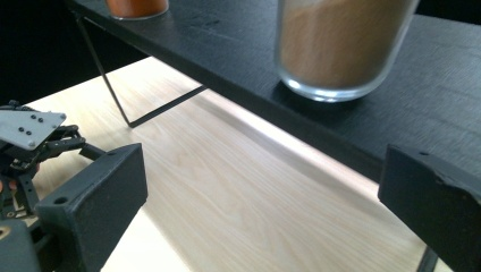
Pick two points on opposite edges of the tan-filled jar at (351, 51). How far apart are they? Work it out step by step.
Physical span: about 6.0 cm
Endpoints: (275, 51), (397, 51)
Span in the image = 397 - 275 = 122 px
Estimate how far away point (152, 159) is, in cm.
37.2
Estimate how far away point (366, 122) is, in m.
0.12
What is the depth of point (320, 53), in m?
0.11
